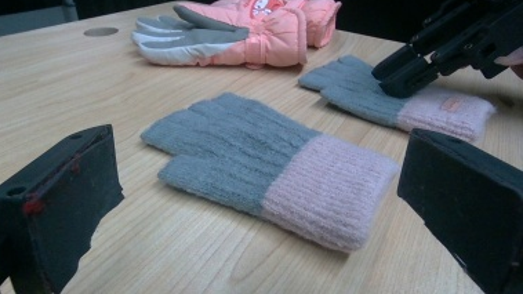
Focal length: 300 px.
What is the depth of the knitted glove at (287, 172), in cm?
18.8
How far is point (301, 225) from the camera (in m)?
0.144
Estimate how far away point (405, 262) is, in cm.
14.3
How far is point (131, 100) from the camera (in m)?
0.270
